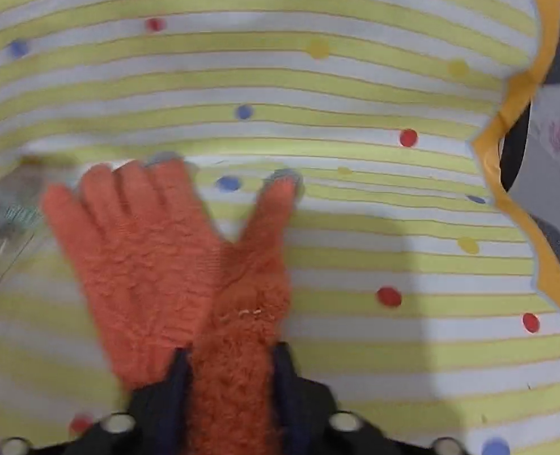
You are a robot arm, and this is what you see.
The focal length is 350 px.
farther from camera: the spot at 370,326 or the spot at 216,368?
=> The spot at 370,326.
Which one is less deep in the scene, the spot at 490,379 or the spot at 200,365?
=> The spot at 200,365.
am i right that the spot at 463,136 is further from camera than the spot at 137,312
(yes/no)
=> Yes.
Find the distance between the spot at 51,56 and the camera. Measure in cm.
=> Around 16.8 centimetres.
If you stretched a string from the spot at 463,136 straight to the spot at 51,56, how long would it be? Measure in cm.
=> Around 29.2 centimetres.
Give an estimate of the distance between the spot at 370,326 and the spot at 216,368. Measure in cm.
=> Around 7.2 centimetres.
